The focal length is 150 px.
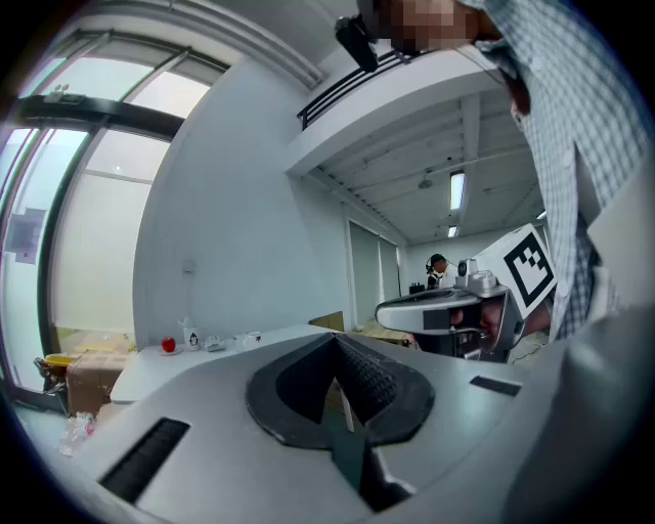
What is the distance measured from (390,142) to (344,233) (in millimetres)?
1365

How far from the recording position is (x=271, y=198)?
1.421 metres

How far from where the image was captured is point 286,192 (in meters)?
1.563

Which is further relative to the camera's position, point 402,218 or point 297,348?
point 402,218

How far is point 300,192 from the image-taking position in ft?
5.658

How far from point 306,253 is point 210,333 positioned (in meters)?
1.167

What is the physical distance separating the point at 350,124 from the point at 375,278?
9.435ft

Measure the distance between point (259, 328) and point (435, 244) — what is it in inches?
206.81

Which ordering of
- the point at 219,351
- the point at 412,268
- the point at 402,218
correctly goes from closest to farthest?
the point at 219,351
the point at 402,218
the point at 412,268

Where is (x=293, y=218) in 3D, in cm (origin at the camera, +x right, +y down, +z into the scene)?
(-39.1, -46.5, 160.2)

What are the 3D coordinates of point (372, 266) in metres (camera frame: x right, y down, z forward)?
(0.922, 0.110, 3.276)

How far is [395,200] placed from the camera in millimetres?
2628

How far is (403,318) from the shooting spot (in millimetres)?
129

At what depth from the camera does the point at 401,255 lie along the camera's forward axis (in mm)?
4740

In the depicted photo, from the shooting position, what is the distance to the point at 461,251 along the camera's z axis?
389.1 centimetres

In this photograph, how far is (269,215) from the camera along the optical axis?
1389 mm
